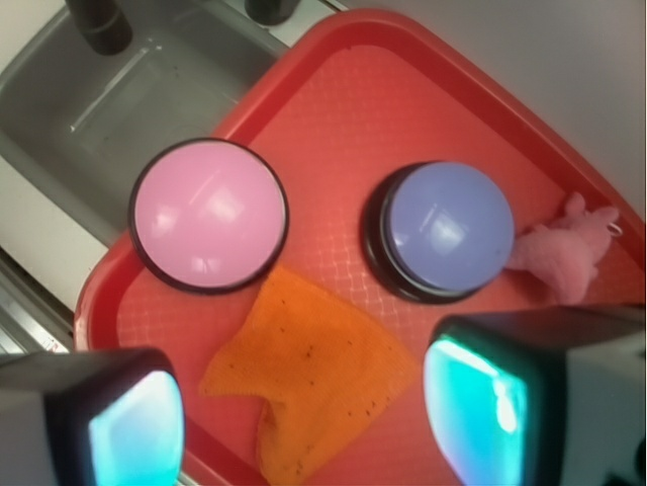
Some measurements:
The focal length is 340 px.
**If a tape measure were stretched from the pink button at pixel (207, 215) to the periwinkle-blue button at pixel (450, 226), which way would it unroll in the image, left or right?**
Right.

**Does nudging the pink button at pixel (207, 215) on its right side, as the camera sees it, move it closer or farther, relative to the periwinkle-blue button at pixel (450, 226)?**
Farther.

